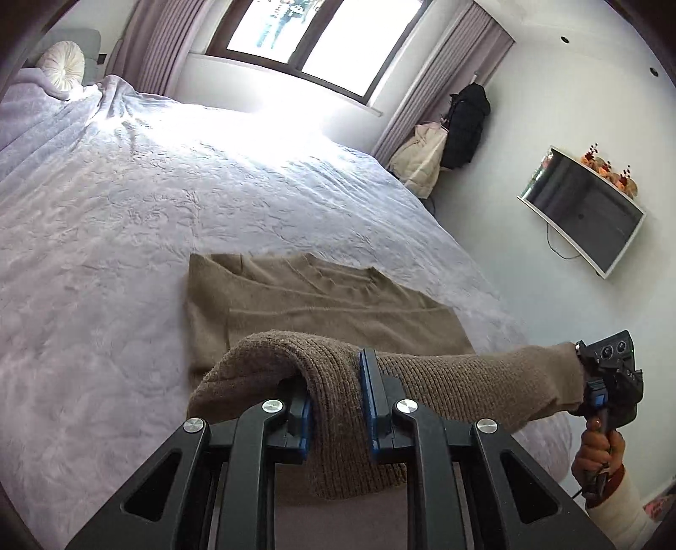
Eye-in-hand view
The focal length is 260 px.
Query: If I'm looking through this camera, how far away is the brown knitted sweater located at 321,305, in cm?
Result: 34.6 cm
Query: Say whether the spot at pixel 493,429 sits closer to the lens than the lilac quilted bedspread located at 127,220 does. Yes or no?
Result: yes
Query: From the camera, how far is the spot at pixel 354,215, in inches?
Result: 23.4 in
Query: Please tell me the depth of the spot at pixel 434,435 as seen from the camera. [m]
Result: 0.063 m
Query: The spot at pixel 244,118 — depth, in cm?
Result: 97.1 cm
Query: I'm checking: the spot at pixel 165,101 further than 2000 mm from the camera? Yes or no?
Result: no
